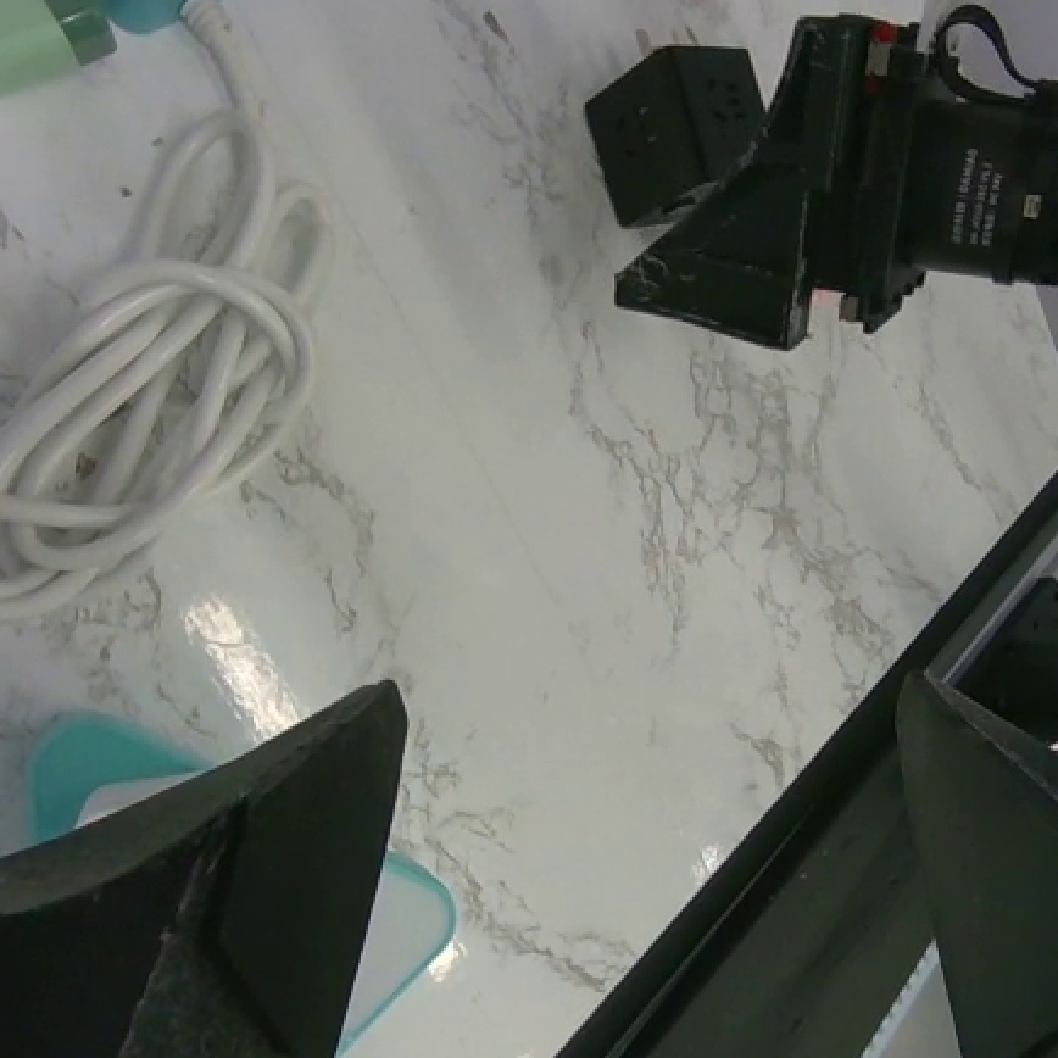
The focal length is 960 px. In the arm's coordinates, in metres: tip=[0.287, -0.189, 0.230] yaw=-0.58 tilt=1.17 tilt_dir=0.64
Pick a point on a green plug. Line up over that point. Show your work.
Green plug: pixel (6, 40)
Spot straight below the gripper: (237, 716)
Error right in the image ≈ -0.086 m
Error up in the image ≈ 0.186 m
Image right, in the arm's axes = (cos(yaw), sin(yaw)) = (cos(-0.58), sin(-0.58)) = (0.836, -0.548)
Image up, in the arm's axes = (-sin(yaw), cos(yaw)) = (0.548, 0.836)
Move = error right * image right + error up * image up = -0.086 * (0.836, -0.548) + 0.186 * (0.548, 0.836) = (0.030, 0.203) m
New position = tip + move = (0.287, -0.189) + (0.030, 0.203) = (0.317, 0.014) m
Distance to move = sqrt(0.030^2 + 0.203^2) = 0.205 m
Lined up before the move (within 0.02 m)? 0.205 >= 0.02, so no
